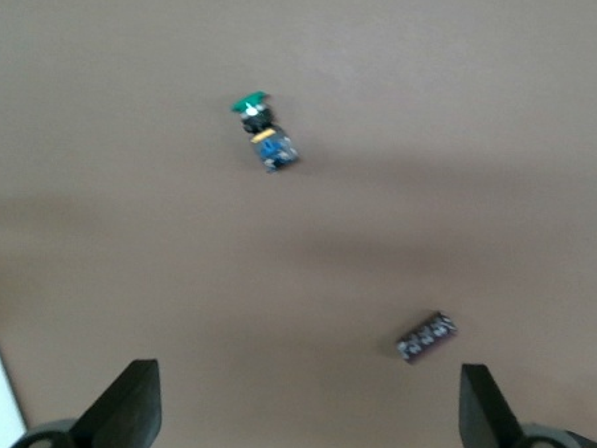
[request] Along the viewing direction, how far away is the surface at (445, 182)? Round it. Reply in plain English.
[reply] The surface at (445, 182) has a depth from the camera of 53 cm.
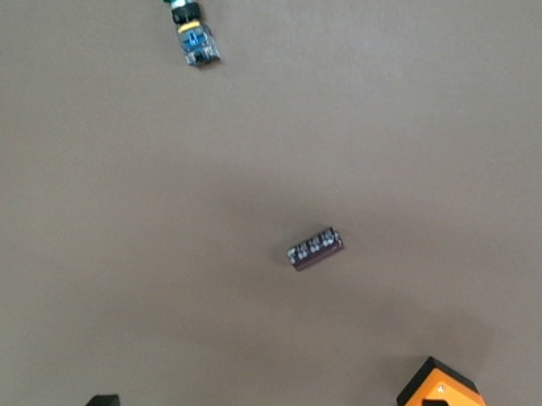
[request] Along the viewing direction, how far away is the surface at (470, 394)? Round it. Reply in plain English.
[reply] The surface at (470, 394) has a depth from the camera of 58 cm.
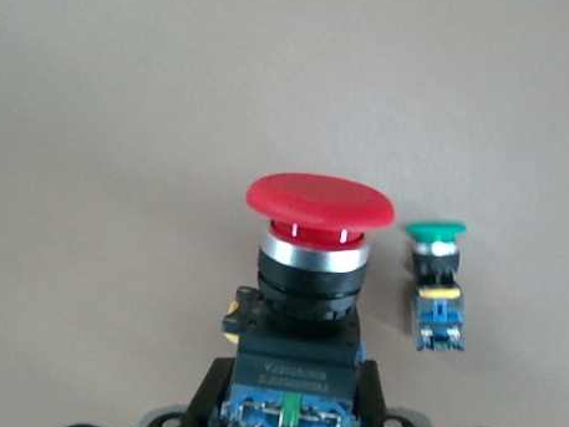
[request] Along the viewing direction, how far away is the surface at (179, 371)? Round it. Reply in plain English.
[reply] The surface at (179, 371) has a depth from the camera of 35 cm.
